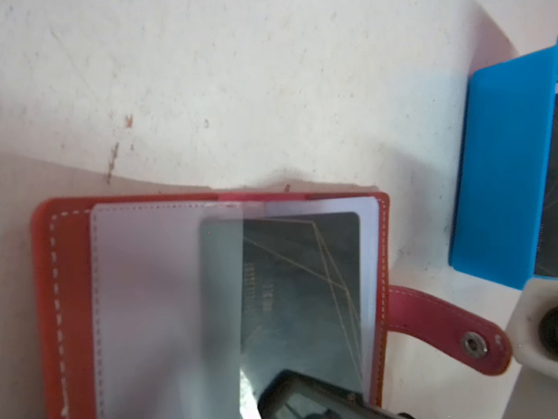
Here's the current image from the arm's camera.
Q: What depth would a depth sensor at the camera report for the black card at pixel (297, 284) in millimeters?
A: 138 millimetres
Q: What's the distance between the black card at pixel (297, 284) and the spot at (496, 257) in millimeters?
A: 165 millimetres
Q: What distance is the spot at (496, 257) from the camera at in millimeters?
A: 257 millimetres
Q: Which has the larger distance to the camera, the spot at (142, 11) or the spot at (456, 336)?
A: The spot at (456, 336)
